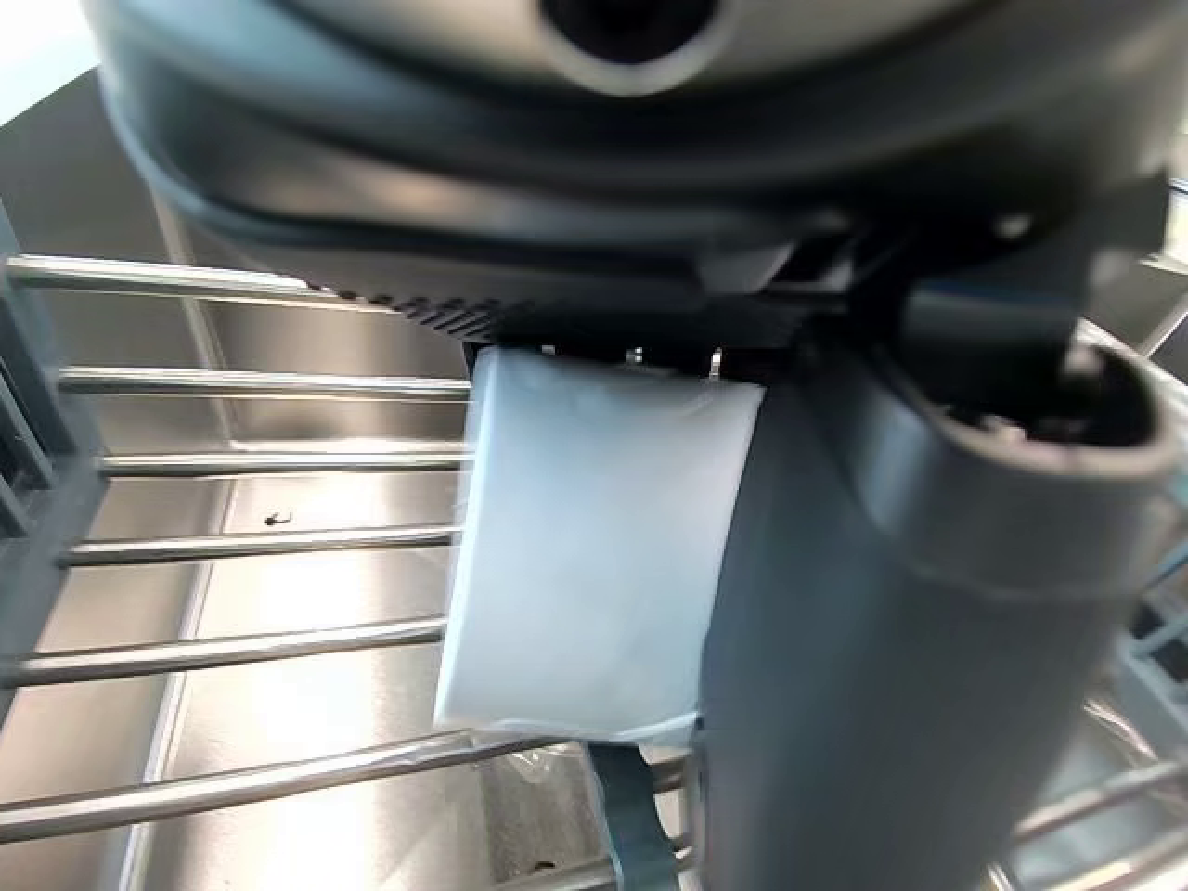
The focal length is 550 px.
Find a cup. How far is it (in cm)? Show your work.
Pixel: (594, 539)
Endpoints: (564, 737), (620, 374)
Span in pixels = √((620 − 564)² + (737 − 374)²) = 367 px
True span ≈ 5.3 cm
Depth = focal length × true span ÷ span in pixels = 550 × 5.3 ÷ 367 = 7.9 cm
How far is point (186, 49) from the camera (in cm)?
3.8
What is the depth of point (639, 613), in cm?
7.4
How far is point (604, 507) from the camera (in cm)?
7.3
